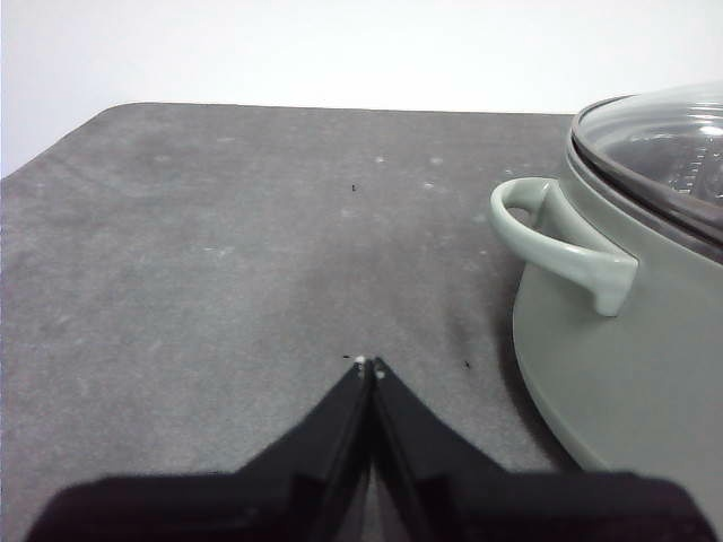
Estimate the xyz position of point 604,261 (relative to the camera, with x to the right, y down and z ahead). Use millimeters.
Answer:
(79, -4, 174)

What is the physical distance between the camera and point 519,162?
0.560 m

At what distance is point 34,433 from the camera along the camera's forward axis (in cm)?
25.4

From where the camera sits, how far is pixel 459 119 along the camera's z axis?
0.682 meters

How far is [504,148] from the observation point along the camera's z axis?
59.2 cm

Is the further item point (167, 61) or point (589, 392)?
point (167, 61)

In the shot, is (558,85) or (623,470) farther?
(558,85)

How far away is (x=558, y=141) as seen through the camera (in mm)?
613

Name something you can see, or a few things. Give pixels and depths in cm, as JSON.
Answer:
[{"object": "pot", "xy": [633, 361], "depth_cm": 18.3}]

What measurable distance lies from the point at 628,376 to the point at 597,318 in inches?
0.90

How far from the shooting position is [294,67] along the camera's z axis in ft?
2.383

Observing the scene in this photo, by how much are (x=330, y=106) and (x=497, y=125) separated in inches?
9.59

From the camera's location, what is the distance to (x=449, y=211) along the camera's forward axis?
0.460 meters

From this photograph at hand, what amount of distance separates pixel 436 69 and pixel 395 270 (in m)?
0.457

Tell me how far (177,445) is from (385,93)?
61.6cm

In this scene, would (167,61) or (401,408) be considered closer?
(401,408)

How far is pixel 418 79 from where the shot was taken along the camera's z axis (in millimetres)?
736

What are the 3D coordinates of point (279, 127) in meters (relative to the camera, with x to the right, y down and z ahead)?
(-0.115, -0.185, 0.654)
